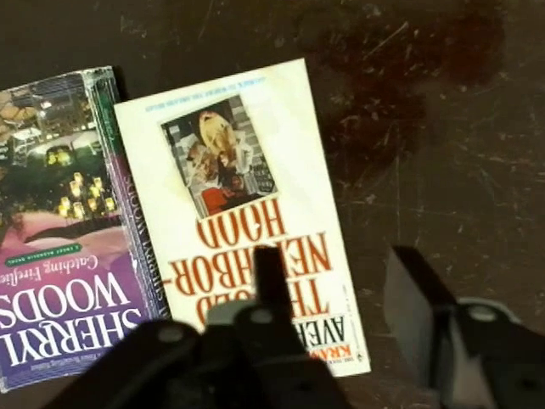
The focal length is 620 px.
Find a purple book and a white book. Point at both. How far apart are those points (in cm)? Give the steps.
Purple book: pixel (20, 159), depth ≈ 38.3 cm
White book: pixel (220, 137), depth ≈ 35.1 cm
Gap across the image ≈ 12.3 cm
Depth gap = 38.3 − 35.1 = 3.2 cm
Total distance = √(gap across the image² + depth gap²) = √(12.3² + 3.2²) = 12.7 cm
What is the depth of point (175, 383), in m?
0.112
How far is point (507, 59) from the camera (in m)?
0.311
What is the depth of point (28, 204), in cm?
39.0
